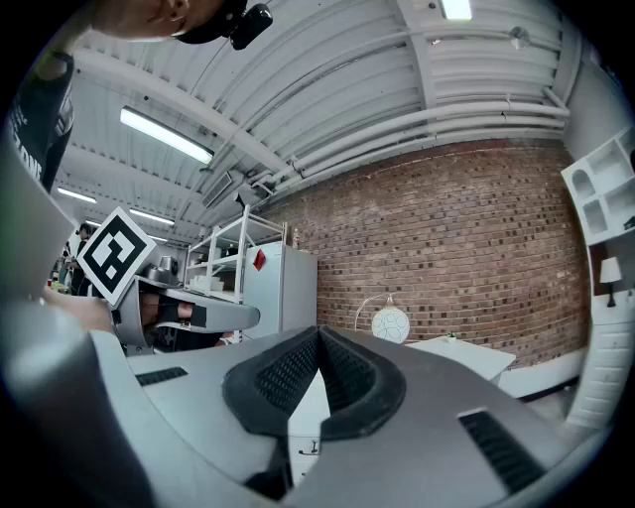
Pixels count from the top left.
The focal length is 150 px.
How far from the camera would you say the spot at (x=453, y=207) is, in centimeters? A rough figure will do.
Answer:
104 cm.
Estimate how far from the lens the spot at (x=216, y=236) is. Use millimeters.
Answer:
2011 mm.
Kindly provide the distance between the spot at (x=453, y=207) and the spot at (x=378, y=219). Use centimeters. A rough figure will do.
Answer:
72 cm.
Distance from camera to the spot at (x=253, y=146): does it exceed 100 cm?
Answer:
Yes.
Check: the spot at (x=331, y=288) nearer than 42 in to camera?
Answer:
No.
